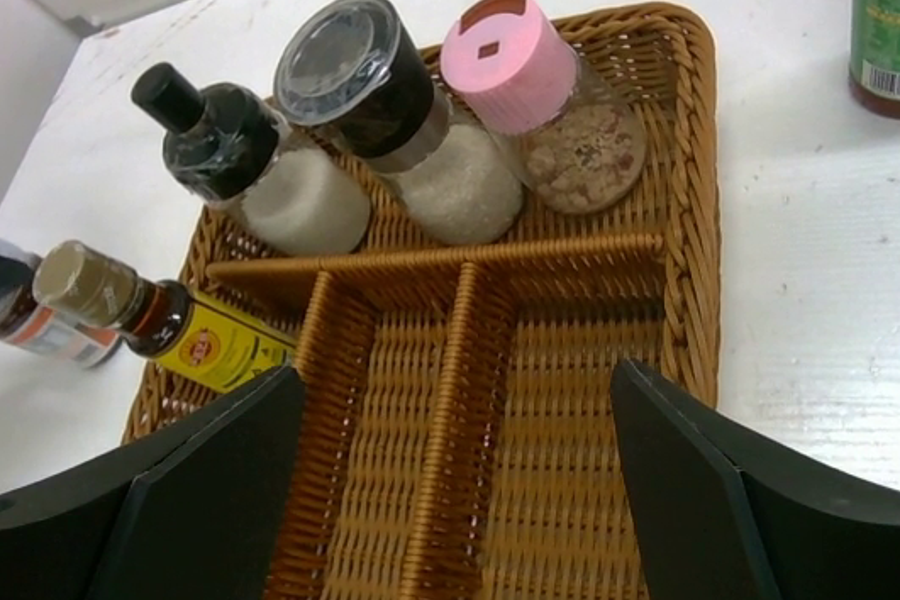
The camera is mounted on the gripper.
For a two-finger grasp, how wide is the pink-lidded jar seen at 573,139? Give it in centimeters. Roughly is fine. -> 5 centimeters.
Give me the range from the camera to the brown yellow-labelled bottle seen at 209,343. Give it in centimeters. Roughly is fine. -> 30 centimeters.
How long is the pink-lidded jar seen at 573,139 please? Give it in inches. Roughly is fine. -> 4 inches.
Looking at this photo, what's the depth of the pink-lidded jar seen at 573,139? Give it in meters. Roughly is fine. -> 0.29 meters.
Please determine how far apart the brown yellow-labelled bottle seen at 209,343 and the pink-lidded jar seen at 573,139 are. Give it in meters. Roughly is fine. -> 0.19 meters.
